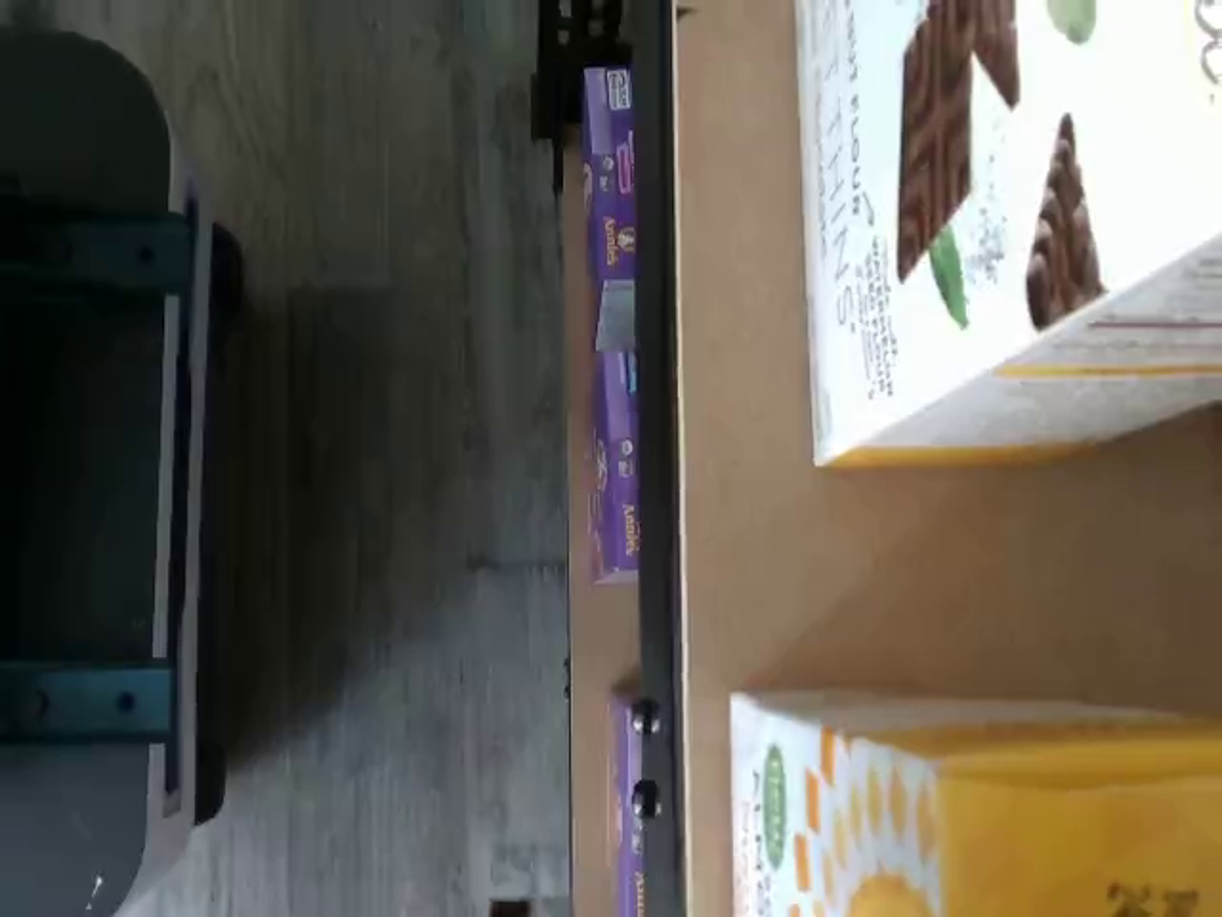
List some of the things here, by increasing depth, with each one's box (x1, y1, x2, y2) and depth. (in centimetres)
- yellow box: [731, 693, 1222, 917], 14.3 cm
- white chocolate box: [796, 0, 1222, 466], 14.4 cm
- purple box: [611, 697, 645, 917], 69.5 cm
- purple box: [590, 352, 642, 583], 71.2 cm
- purple box: [582, 67, 636, 352], 73.5 cm

